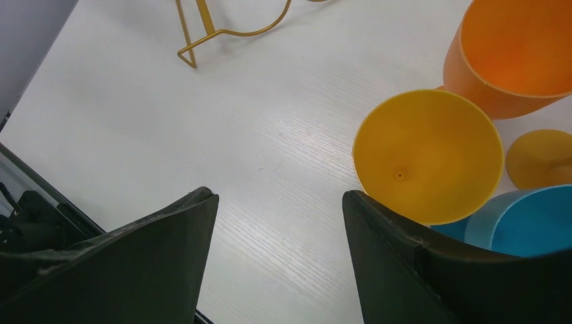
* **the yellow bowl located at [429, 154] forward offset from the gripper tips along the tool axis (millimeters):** 62
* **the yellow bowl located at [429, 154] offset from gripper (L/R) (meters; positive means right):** 0.112
